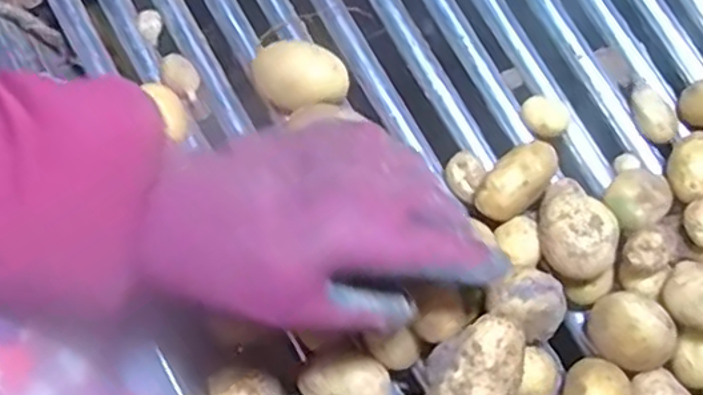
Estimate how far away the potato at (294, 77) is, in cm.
47.5
